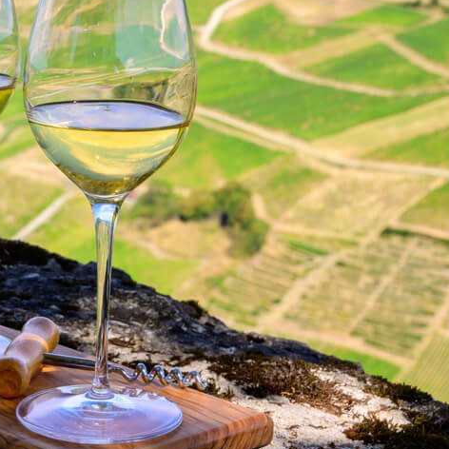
Find the true width of the corkscrew metal spiral near x=137, y=371. Reply in plain English.
=> Best guess: 1.0 centimetres.
Guess the length of the wine glass foot on board near x=98, y=415. Reply in plain English.
=> Maybe 7.2 centimetres.
How far away does the wine glass foot on board near x=98, y=415 sit from the point where this was shot? Reply in plain English.
=> Estimated at 68.6 centimetres.
From the wine glass foot on board near x=98, y=415, how far is the wine glass near x=108, y=134? Reply in plain English.
=> About 13.0 centimetres apart.
